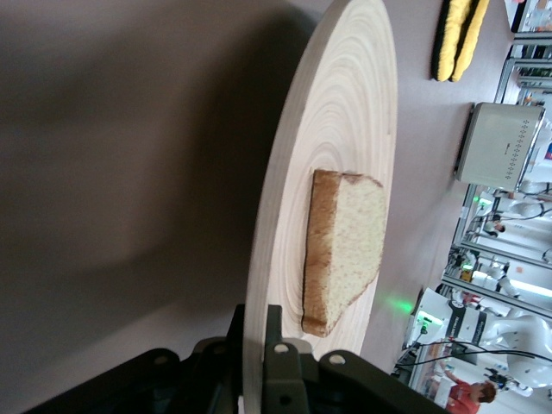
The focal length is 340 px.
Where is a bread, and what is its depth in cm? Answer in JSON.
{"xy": [348, 215], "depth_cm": 23.0}
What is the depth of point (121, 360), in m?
0.17
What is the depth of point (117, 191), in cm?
14.5
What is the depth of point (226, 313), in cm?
23.5
